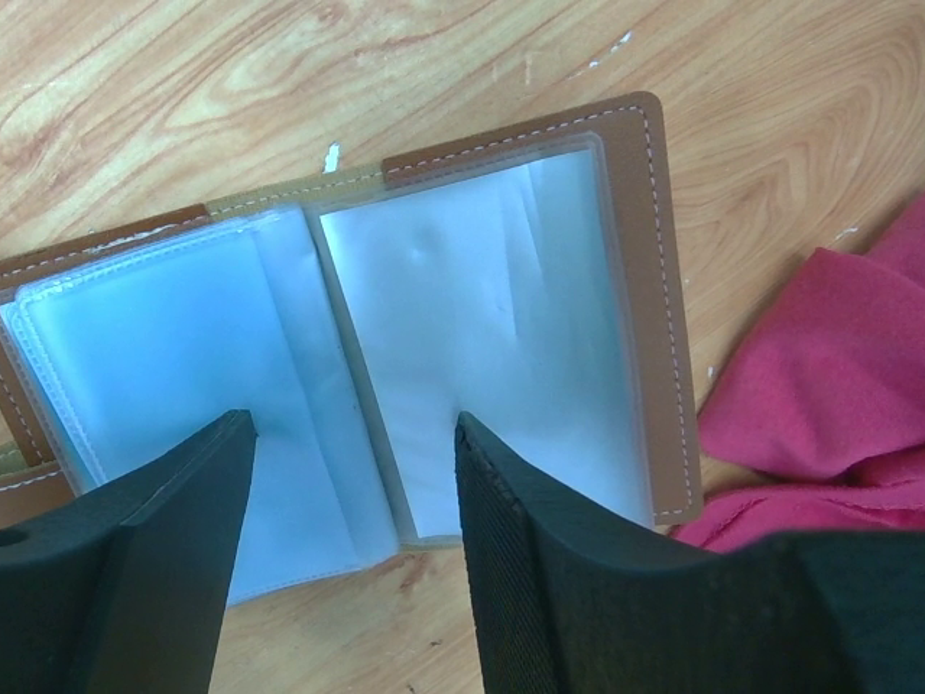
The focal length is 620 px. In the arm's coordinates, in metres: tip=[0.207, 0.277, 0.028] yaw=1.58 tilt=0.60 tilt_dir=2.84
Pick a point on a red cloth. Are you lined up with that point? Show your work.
Red cloth: at (847, 408)
Spot straight below the gripper: (346, 425)
Gap right in the image ≈ 0.123 m
Gap up in the image ≈ 0.002 m
Image right, in the arm's axes = (cos(yaw), sin(yaw)) = (cos(1.58), sin(1.58)) = (-0.009, 1.000)
Image up, in the arm's axes = (-sin(yaw), cos(yaw)) = (-1.000, -0.009)
Move = gap right · image right + gap up · image up = 0.123 · (-0.009, 1.000) + 0.002 · (-1.000, -0.009) = (-0.003, 0.123) m
Target = tip + move = (0.207, 0.277) + (-0.003, 0.123) = (0.204, 0.400) m
Length of the move = √((-0.003)² + 0.123²) = 0.123 m
Lined up (within 0.02 m)? 0.123 ≥ 0.02, so no
